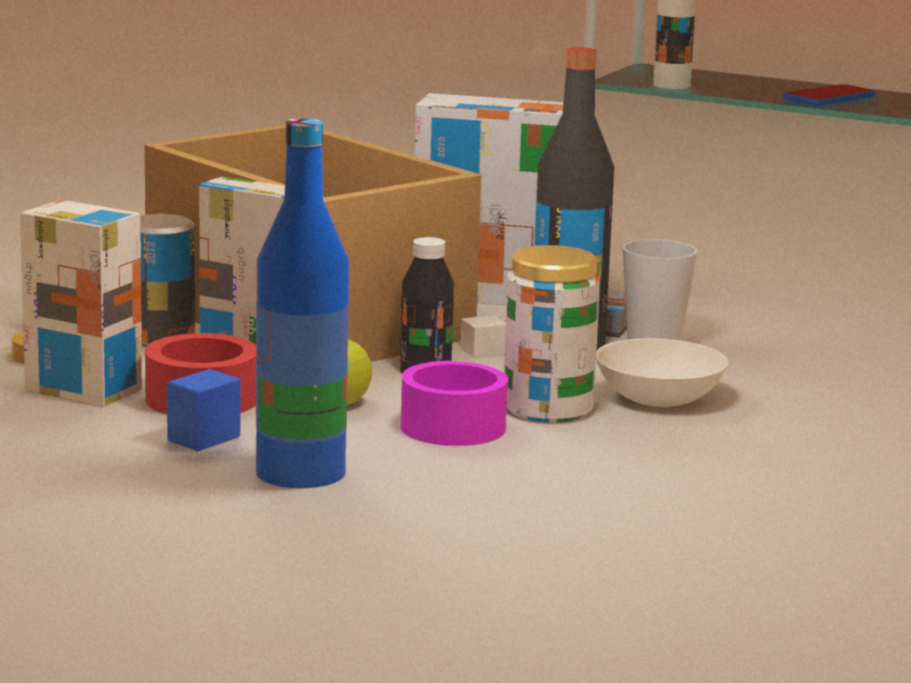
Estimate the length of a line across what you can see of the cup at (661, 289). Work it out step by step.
True size ≈ 6.4 cm
Edges: (625, 289), (690, 290)
Apparent size = √((690 - 625)² + (290 - 289)²) = 65 px
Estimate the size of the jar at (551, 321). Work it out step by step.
True size ≈ 16.1 cm
Edges: (548, 422), (554, 245)
Apparent size = √((554 - 548)² + (422 - 245)²) = 177 px
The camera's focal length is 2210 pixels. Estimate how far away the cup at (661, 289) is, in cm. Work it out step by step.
Depth = focal length × true size / apparent size = 2210 × 6.4 / 65 = 217.6 cm
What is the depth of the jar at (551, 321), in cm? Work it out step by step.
Depth = focal length × true size / apparent size = 2210 × 16.1 / 177 = 201.0 cm
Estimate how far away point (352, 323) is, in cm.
213.5
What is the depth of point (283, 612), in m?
1.60
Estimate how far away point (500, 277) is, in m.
2.36
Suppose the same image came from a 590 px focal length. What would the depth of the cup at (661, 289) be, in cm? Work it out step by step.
Depth = focal length × true size / apparent size = 590 × 6.4 / 65 = 58.1 cm
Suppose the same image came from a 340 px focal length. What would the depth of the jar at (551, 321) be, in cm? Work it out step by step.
Depth = focal length × true size / apparent size = 340 × 16.1 / 177 = 30.9 cm
